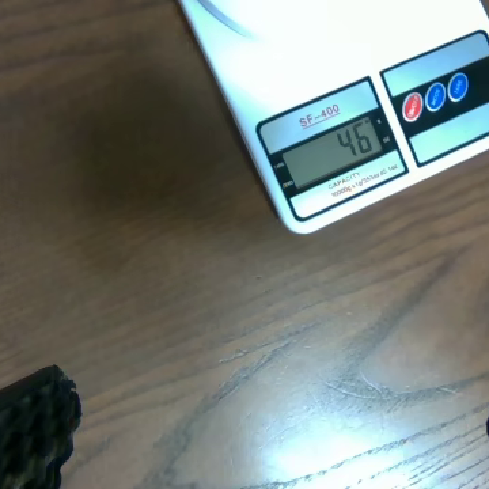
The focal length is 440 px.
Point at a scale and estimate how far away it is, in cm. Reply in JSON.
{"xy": [367, 83], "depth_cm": 23.2}
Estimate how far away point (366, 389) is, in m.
0.24
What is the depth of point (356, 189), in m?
0.23
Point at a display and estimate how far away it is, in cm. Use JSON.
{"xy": [348, 143], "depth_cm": 23.1}
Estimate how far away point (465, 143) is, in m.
0.24
